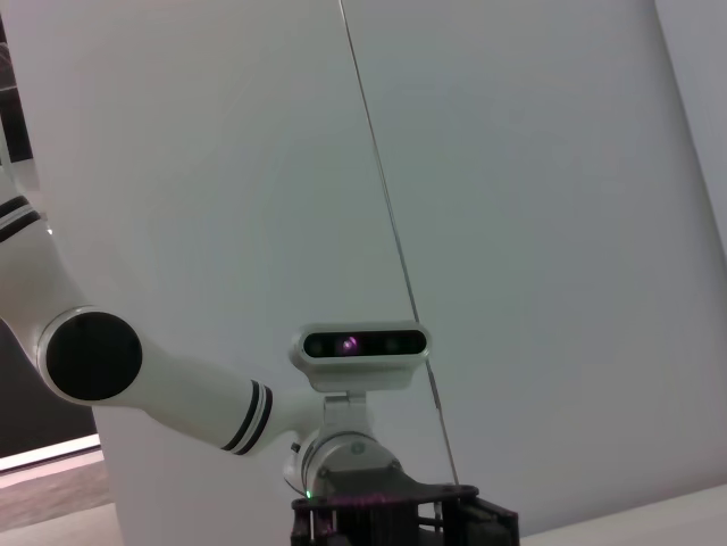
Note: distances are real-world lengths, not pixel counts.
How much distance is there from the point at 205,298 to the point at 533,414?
405 millimetres

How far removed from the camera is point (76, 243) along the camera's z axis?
30.45 inches

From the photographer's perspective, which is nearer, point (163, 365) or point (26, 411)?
point (163, 365)

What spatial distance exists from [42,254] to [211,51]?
0.43m

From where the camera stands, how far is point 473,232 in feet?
2.69

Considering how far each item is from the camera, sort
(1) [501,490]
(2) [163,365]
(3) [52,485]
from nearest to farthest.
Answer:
(2) [163,365] < (1) [501,490] < (3) [52,485]

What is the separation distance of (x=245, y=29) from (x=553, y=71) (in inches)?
14.67

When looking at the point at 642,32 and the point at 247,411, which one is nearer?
the point at 247,411

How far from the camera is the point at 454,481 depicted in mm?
798

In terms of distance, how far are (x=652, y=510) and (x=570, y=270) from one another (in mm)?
286

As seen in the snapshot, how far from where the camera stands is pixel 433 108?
2.712 feet

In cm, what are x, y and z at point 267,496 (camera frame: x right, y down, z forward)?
(-11.7, 24.8, 77.7)

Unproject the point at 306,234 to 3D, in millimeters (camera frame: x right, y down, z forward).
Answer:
(-76, -47, 799)

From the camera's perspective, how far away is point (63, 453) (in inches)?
125.99

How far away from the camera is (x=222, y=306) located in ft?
2.57

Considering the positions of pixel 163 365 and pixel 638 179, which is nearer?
pixel 163 365

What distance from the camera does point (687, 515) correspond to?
746mm

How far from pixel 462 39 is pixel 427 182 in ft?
0.59

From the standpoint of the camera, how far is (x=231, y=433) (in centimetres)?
49.3

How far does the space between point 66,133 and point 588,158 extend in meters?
0.61

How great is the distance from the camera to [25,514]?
9.656 feet

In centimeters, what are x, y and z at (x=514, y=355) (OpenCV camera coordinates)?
(16.9, 9.5, 81.5)

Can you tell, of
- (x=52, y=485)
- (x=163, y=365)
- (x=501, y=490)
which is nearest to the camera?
(x=163, y=365)
